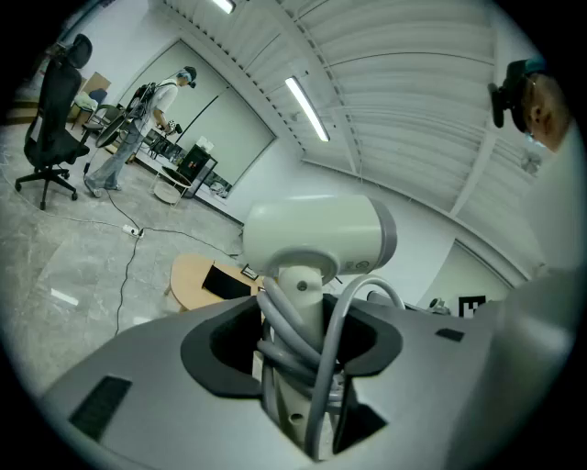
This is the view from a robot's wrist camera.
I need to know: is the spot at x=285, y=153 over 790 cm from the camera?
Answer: no
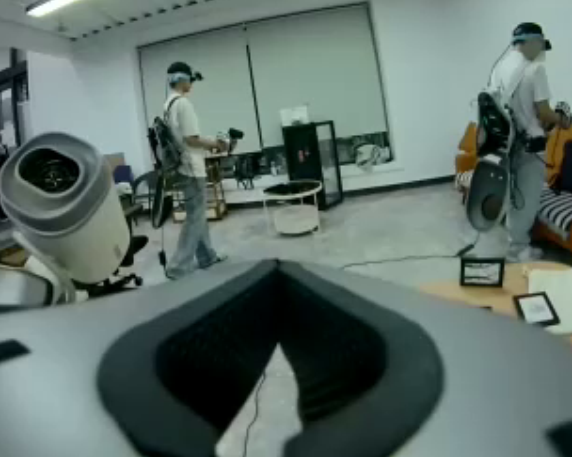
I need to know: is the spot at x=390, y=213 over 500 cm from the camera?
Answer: no
